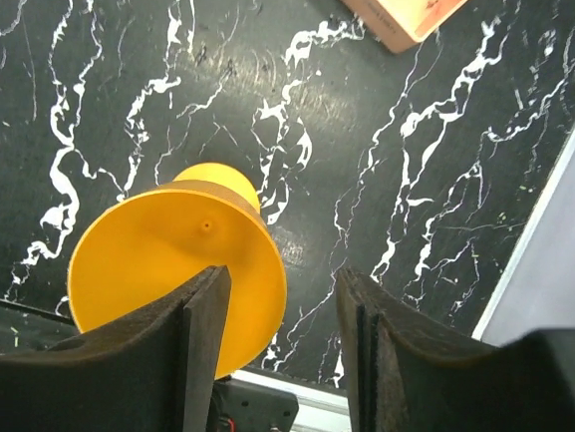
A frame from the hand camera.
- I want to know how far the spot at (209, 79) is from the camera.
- 29.4 cm
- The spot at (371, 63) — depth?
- 30.4 cm
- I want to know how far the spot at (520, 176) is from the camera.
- 33.7 cm
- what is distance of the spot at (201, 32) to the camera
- 28.7 cm
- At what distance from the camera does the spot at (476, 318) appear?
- 36.1 cm
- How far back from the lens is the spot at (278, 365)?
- 34.8 cm
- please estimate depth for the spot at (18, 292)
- 31.0 cm
